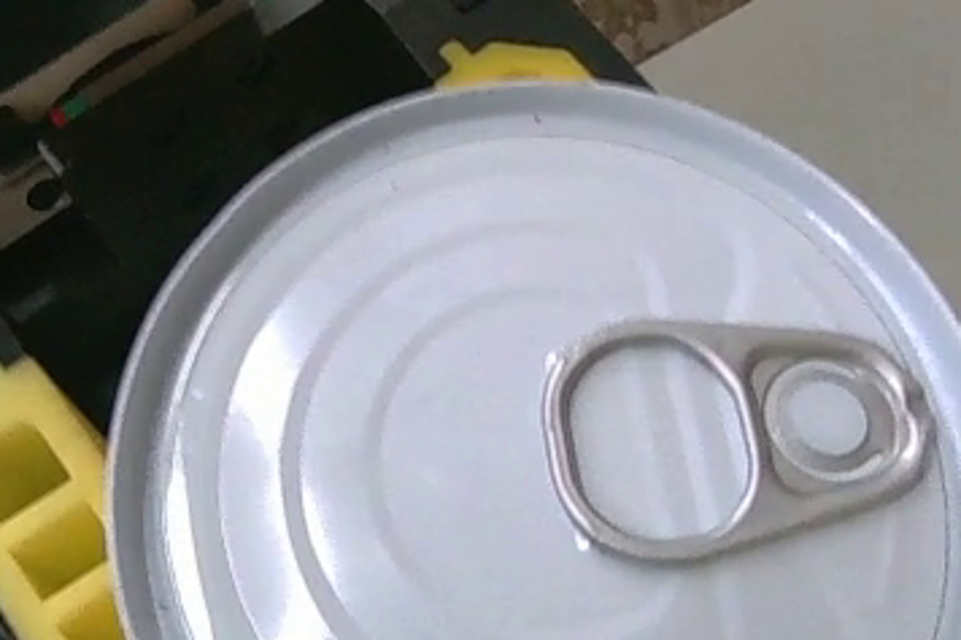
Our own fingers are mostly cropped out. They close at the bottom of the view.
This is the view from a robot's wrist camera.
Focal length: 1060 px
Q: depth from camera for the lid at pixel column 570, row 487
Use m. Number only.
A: 0.085
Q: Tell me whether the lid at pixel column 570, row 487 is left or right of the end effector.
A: right
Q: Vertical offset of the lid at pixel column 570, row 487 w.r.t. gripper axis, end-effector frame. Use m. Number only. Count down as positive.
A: -0.016
